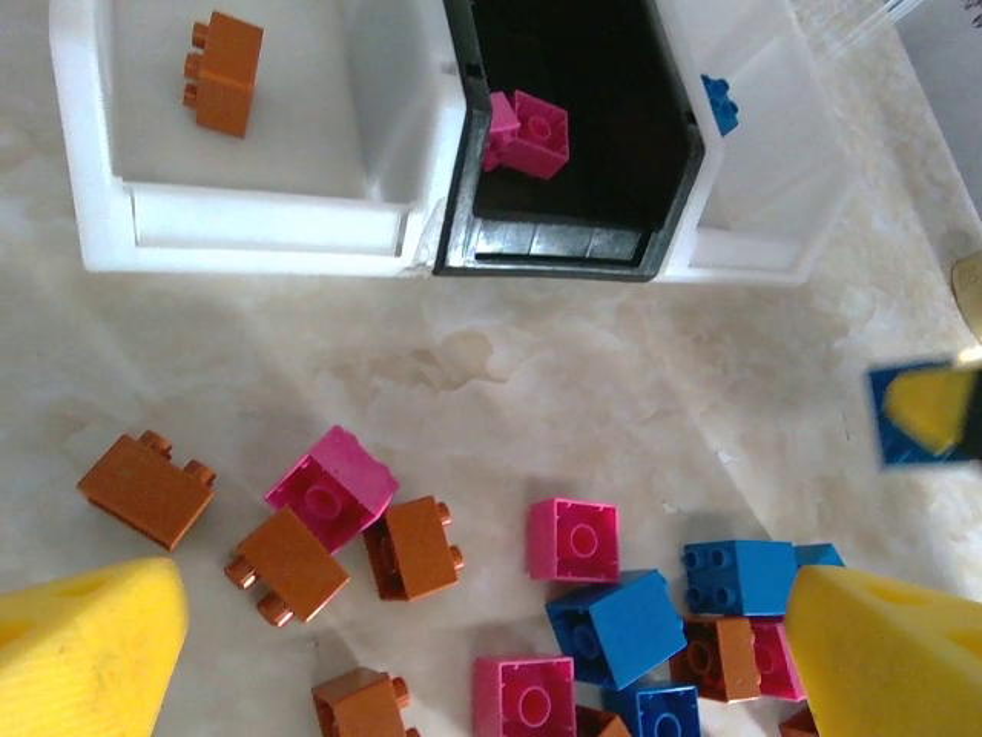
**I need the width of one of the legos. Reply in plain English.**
Just about 3.8 cm.

